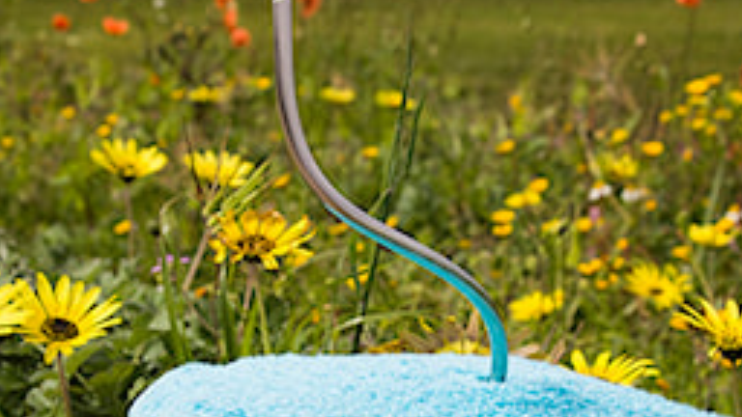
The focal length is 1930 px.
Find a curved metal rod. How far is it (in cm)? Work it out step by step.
Location: (357, 212)
Edge pixels: (273, 1), (505, 377)
Apparent size = sqrt((505 - 273)^2 + (377 - 1)^2) = 442 px
True size: about 11.5 cm
Distance from the camera = focal length * true size / apparent size = 1930 * 11.5 / 442 = 50.2 cm
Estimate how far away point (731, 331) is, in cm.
55.8
